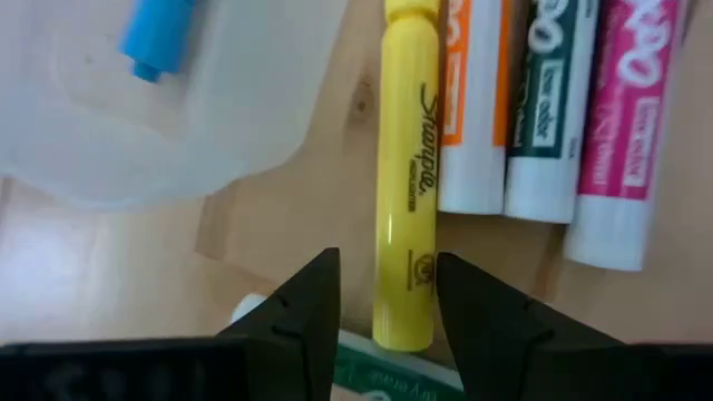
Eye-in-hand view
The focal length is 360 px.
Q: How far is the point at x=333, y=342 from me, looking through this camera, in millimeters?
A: 92
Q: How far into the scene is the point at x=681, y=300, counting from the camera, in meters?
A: 0.104
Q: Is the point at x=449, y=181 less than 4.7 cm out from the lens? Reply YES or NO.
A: NO.
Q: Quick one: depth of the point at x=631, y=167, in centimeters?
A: 8.9
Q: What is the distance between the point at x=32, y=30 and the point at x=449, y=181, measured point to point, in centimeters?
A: 16.1
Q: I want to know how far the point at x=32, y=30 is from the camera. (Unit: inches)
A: 5.3
